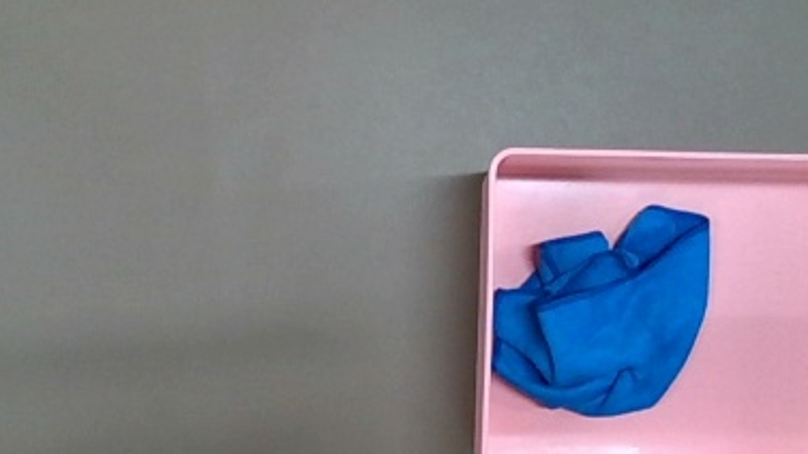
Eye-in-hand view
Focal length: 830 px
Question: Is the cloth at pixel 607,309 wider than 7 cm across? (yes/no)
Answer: yes

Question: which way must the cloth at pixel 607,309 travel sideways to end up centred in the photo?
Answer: left

